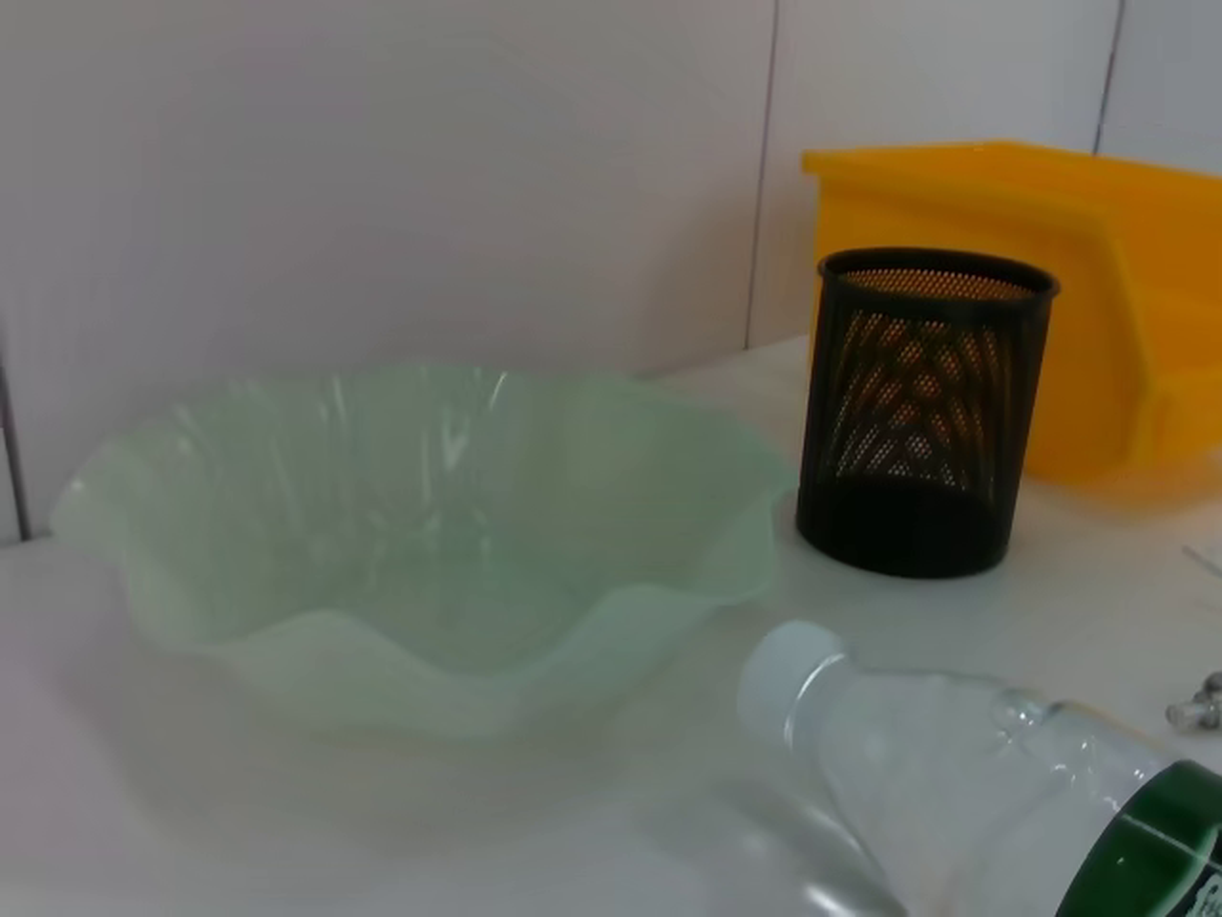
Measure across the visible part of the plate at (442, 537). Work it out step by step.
Actual size ≈ 19.5 cm
Edges: (51, 523), (768, 573)
Size in pixels = √((768 - 51)² + (573 - 523)²) = 719 px
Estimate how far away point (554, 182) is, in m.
0.539
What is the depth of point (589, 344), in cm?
58.7
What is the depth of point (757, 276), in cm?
66.2
